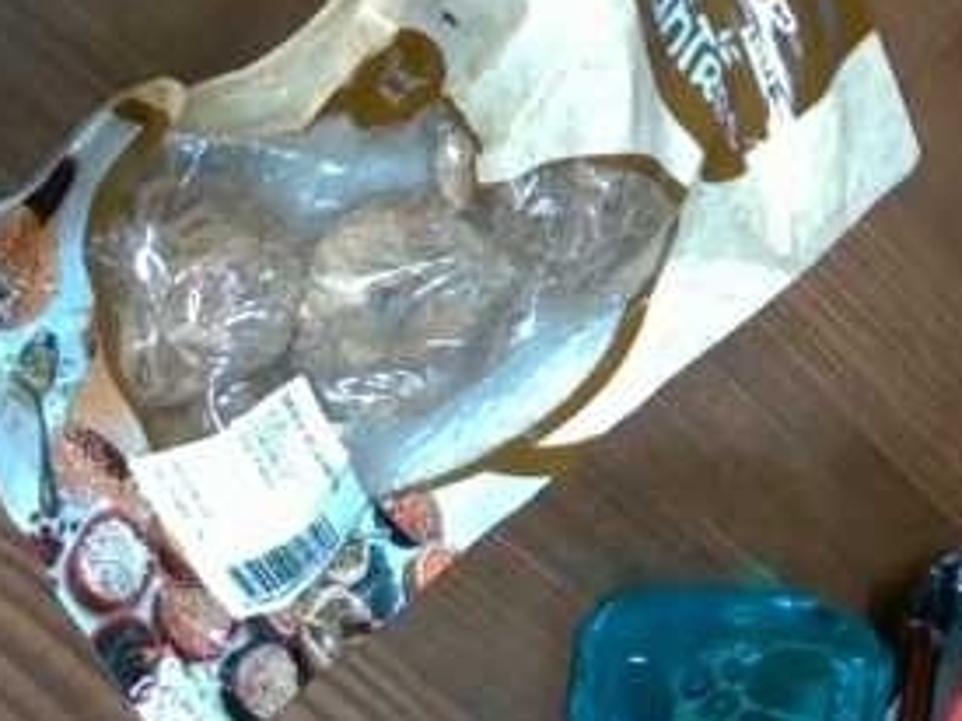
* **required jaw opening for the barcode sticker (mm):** 40
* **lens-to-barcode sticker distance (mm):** 226
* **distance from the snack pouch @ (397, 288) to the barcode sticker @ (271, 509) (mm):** 51
